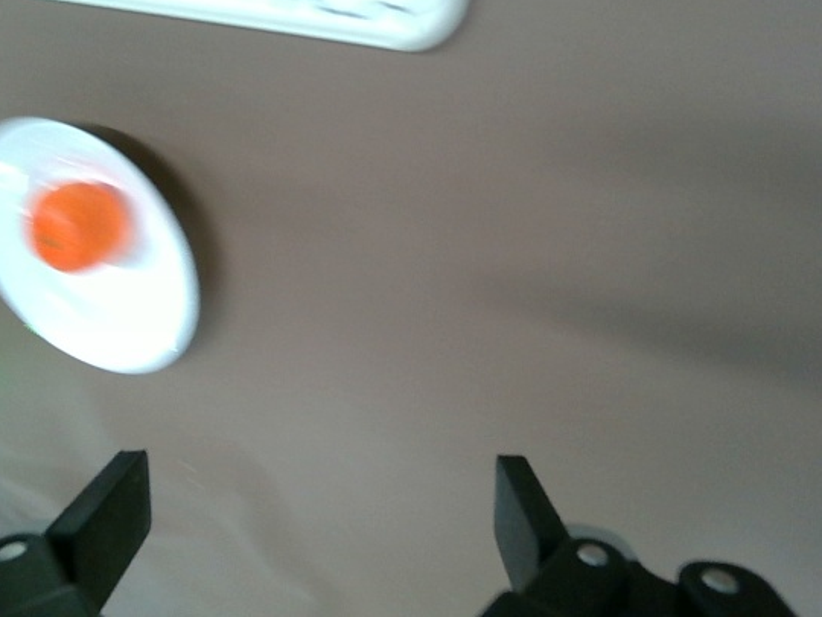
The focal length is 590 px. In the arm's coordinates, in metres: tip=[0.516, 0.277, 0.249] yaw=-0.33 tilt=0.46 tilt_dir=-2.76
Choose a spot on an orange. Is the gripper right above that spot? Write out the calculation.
Orange: at (76, 223)
Where the gripper would land: (481, 199)
Gap right in the image: about -0.286 m
Gap up in the image: about -0.029 m
Image right, in the arm's axes = (cos(yaw), sin(yaw)) = (cos(-0.33), sin(-0.33)) = (0.946, -0.324)
Image up, in the arm's axes = (-sin(yaw), cos(yaw)) = (0.324, 0.946)
Move = gap right * image right + gap up * image up = -0.286 * (0.946, -0.324) + (-0.029) * (0.324, 0.946) = (-0.280, 0.065) m
New position = tip + move = (0.516, 0.277) + (-0.280, 0.065) = (0.236, 0.342) m
Distance to move = sqrt((-0.280)^2 + 0.065^2) = 0.287 m
Lined up (within 0.02 m)? 0.287 >= 0.02, so no
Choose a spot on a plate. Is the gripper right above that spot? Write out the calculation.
Plate: at (136, 316)
Where the gripper would land: (481, 199)
Gap right in the image: about -0.289 m
Gap up in the image: about -0.132 m
Image right, in the arm's axes = (cos(yaw), sin(yaw)) = (cos(-0.33), sin(-0.33)) = (0.946, -0.324)
Image up, in the arm's axes = (-sin(yaw), cos(yaw)) = (0.324, 0.946)
Move = gap right * image right + gap up * image up = -0.289 * (0.946, -0.324) + (-0.132) * (0.324, 0.946) = (-0.316, -0.031) m
New position = tip + move = (0.516, 0.277) + (-0.316, -0.031) = (0.200, 0.246) m
Distance to move = sqrt((-0.316)^2 + (-0.031)^2) = 0.318 m
Lined up (within 0.02 m)? 0.318 >= 0.02, so no
